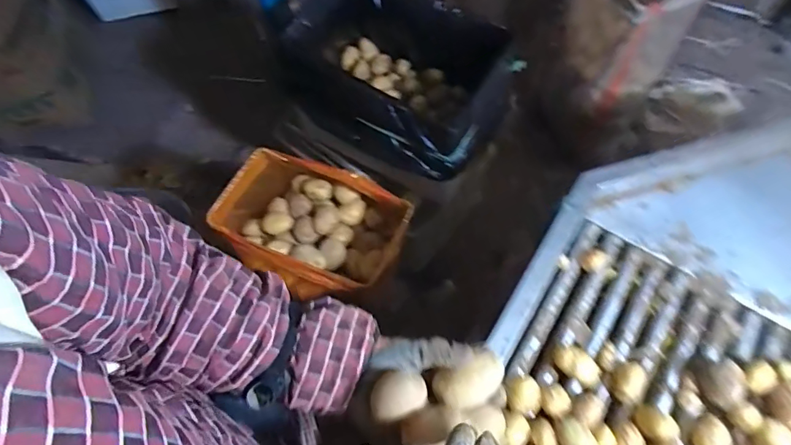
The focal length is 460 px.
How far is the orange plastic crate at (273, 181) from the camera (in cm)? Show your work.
Edges: (230, 180), (389, 268)
Actual span ≈ 33.6 cm
Span in the image = √((389 - 230)² + (268 - 180)²) = 182 px
Depth = focal length × actual span / span in the image = 460 × 33.6 / 182 = 84.9 cm
